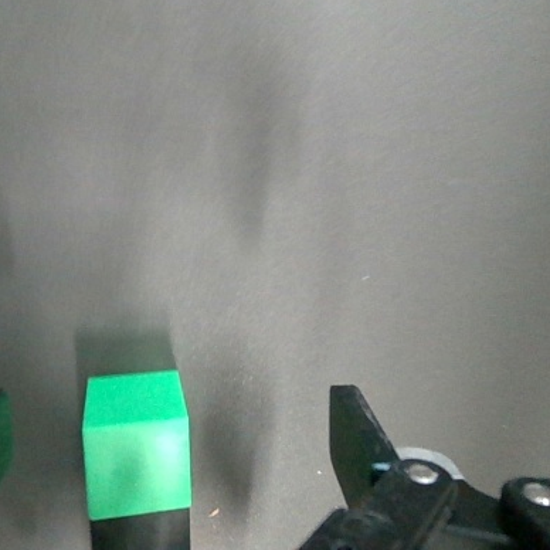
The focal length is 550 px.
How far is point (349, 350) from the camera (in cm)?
22.4
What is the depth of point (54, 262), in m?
0.204
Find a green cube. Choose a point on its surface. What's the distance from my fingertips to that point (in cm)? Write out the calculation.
Where the fingertips would meet: at (171, 423), depth ≈ 16.4 cm
Green cube: at (136, 416), depth ≈ 18.2 cm
Forward = object depth - fingertip depth = 18.2 - 16.4 = 1.8 cm
Right of the fingertips ≈ -1.3 cm
Down from the fingertips ≈ 0.4 cm
Total distance = √(forward² + right² + down²) = √(1.8² + (-1.3)² + 0.4²) = 2.3 cm
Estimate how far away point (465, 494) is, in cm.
10.4
